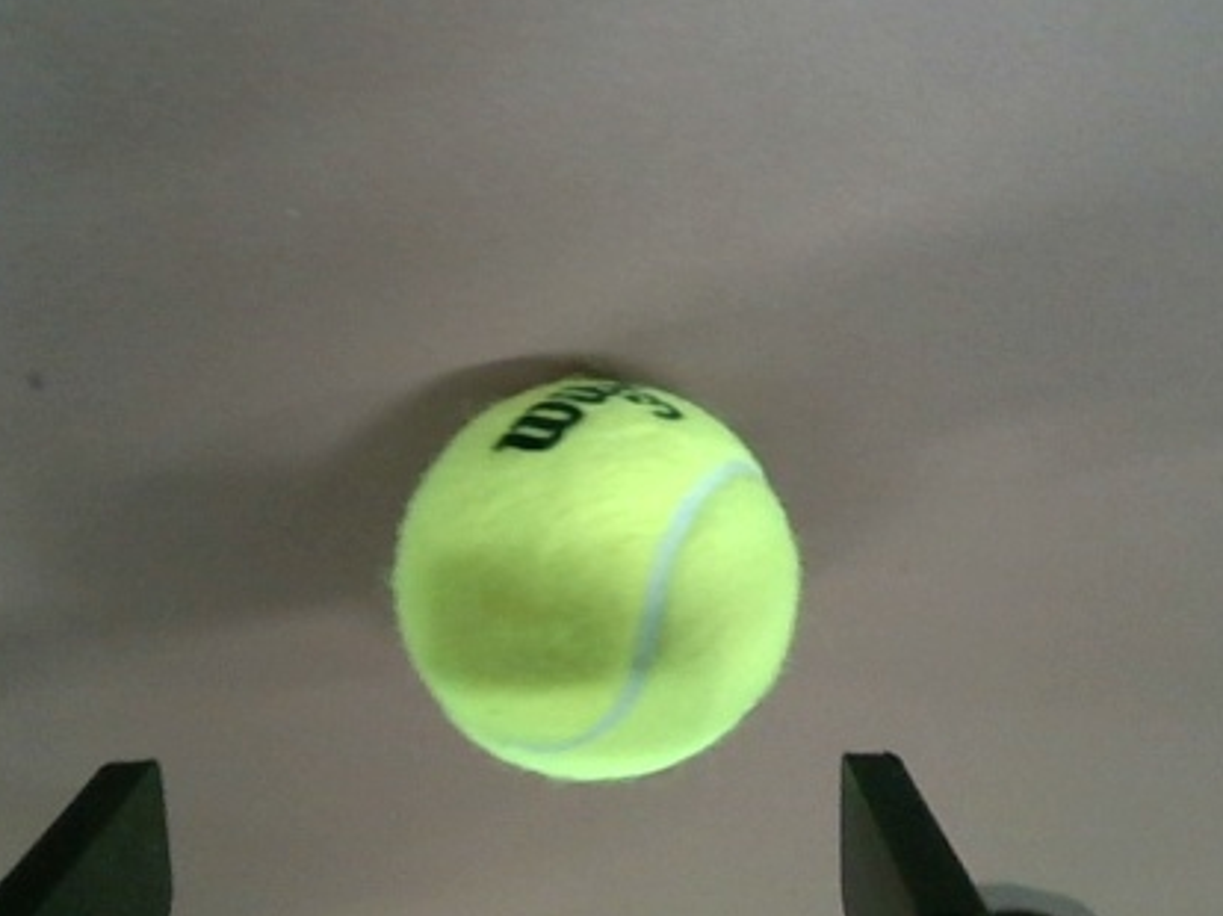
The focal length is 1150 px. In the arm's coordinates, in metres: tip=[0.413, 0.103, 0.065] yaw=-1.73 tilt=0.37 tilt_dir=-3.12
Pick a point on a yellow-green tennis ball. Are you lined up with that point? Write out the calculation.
Yellow-green tennis ball: at (595, 577)
Going straight down, the gripper lands at: (502, 696)
Gap right in the image: about 0.015 m
Gap up in the image: about 0.019 m
Image right, in the arm's axes = (cos(yaw), sin(yaw)) = (cos(-1.73), sin(-1.73)) = (-0.159, -0.987)
Image up, in the arm's axes = (-sin(yaw), cos(yaw)) = (0.987, -0.159)
Move = gap right * image right + gap up * image up = 0.015 * (-0.159, -0.987) + 0.019 * (0.987, -0.159) = (0.016, -0.018) m
Goal = tip + move = (0.413, 0.103) + (0.016, -0.018) = (0.429, 0.085) m
Length of the move = sqrt(0.016^2 + (-0.018)^2) = 0.024 m
Lined up (within 0.02 m)? 0.024 >= 0.02, so no
